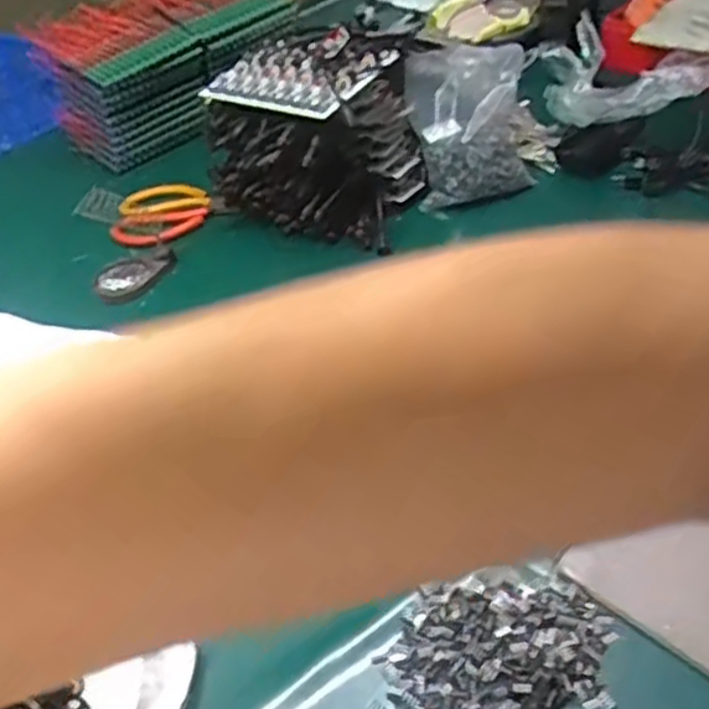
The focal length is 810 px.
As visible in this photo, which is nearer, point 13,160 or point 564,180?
point 564,180

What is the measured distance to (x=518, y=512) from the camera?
0.573ft

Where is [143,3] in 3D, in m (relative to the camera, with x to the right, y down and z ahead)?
(-0.235, -0.390, 0.905)

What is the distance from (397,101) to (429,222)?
4.92 inches

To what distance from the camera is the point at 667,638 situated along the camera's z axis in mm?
462

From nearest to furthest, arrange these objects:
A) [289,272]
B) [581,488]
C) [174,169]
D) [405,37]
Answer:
[581,488], [405,37], [289,272], [174,169]

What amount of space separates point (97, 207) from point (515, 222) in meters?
0.397

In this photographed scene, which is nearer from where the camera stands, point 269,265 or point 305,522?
point 305,522

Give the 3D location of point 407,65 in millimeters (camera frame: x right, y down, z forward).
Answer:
(44, -244, 693)

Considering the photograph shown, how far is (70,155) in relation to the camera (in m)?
0.951

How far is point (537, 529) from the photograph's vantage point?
0.178 meters

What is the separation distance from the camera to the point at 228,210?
2.736ft

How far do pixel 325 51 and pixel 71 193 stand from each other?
0.414 metres

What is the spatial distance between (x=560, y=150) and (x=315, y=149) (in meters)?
0.247

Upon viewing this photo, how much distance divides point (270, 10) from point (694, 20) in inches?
17.21

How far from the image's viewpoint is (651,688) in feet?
1.480

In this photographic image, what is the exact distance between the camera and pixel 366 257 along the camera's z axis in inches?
29.89

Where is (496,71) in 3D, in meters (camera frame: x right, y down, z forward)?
(0.120, -0.239, 0.694)

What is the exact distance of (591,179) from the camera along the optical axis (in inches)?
31.72

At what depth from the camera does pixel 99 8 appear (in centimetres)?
91.3

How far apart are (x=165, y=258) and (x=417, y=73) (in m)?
0.299

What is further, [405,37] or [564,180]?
[564,180]

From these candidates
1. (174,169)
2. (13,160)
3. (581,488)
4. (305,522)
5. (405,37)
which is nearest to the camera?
(305,522)
